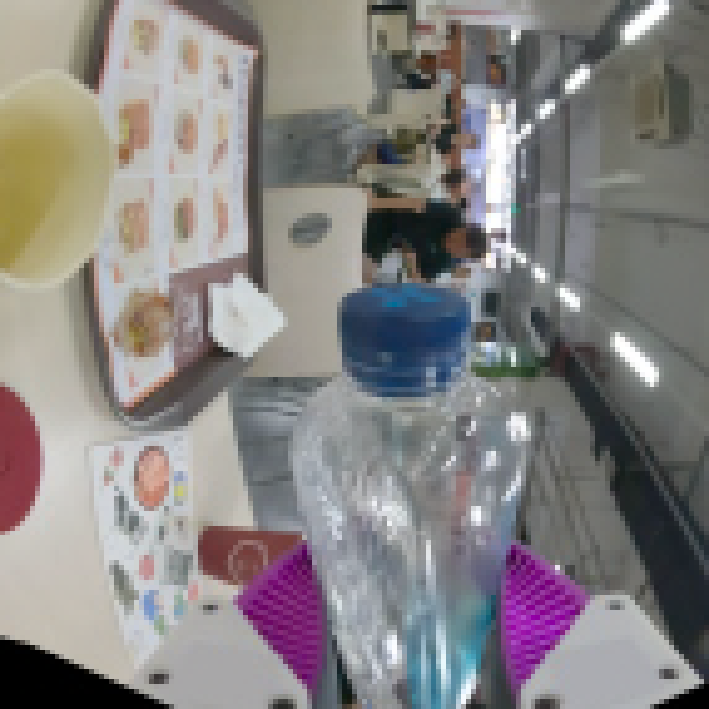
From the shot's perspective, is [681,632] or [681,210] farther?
[681,210]

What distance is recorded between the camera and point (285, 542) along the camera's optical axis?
0.41 metres

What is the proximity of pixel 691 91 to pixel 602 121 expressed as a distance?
89.14 inches

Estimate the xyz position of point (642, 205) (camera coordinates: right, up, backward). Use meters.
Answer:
(3.362, 1.859, -4.126)

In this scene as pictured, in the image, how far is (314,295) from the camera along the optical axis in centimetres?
69.9

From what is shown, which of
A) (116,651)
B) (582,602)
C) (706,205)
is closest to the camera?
(582,602)

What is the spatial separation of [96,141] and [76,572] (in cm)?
28.6

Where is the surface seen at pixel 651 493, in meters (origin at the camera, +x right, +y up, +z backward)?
(2.779, -1.311, -3.234)

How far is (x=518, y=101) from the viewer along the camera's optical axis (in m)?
6.28

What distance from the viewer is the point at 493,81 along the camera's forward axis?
619.6cm

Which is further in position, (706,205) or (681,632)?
(706,205)

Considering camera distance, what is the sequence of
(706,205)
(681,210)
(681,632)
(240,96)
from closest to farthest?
(240,96) → (681,632) → (706,205) → (681,210)

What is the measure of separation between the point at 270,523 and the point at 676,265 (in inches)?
177.68

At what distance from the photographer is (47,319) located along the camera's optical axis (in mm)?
234

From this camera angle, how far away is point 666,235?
12.106 feet

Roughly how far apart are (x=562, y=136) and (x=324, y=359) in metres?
7.51

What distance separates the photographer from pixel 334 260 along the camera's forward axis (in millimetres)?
672

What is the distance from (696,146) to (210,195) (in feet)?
15.35

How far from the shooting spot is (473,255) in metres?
2.50

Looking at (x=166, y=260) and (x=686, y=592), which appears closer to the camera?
(x=166, y=260)

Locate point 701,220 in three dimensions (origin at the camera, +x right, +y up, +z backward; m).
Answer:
(3.274, 1.373, -3.018)

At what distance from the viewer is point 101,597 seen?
10.28 inches

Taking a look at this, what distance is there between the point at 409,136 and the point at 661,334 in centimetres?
337.1
